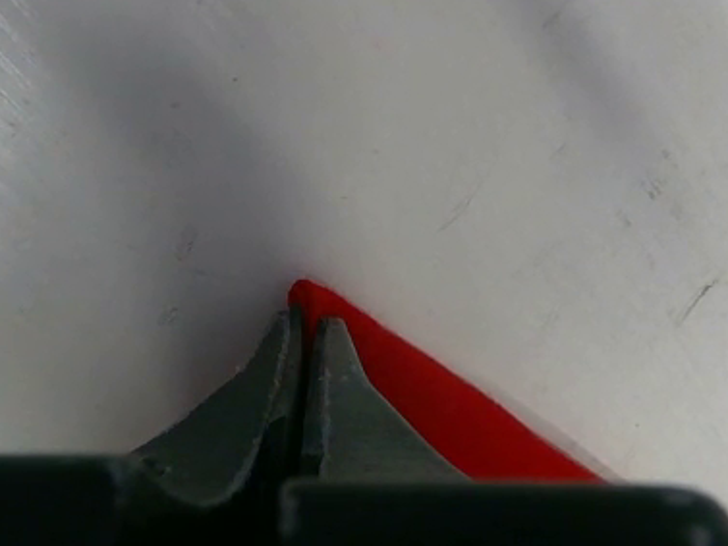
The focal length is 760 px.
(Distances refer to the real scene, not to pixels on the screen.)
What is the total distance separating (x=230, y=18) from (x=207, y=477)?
0.086 metres

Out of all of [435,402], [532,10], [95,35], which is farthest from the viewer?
[435,402]

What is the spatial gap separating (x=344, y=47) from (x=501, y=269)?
0.204 feet

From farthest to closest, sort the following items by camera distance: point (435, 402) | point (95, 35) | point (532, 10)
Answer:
1. point (435, 402)
2. point (532, 10)
3. point (95, 35)

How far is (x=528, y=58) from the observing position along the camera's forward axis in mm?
152

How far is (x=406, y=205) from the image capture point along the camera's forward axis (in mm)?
156

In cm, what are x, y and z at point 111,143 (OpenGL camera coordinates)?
(-4.5, 2.3, -13.2)

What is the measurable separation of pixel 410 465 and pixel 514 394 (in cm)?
11.3

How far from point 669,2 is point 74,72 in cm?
12.0

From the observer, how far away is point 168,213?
14.0 centimetres

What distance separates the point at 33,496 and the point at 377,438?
0.187 feet

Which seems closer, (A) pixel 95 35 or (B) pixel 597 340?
(A) pixel 95 35

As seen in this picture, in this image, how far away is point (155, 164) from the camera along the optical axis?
136 millimetres

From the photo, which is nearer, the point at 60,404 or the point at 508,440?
the point at 60,404

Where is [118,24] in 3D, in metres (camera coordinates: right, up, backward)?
(-0.041, 0.042, -0.124)

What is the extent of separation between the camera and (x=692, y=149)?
0.574 ft

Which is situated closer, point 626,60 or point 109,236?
point 109,236

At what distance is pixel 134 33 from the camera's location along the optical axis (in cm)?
12.5

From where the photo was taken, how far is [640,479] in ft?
0.710

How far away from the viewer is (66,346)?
0.144 m

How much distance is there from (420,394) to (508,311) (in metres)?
0.028

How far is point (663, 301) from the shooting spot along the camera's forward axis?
19.1 cm

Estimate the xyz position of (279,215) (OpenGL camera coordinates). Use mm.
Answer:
(-17, 11, -148)
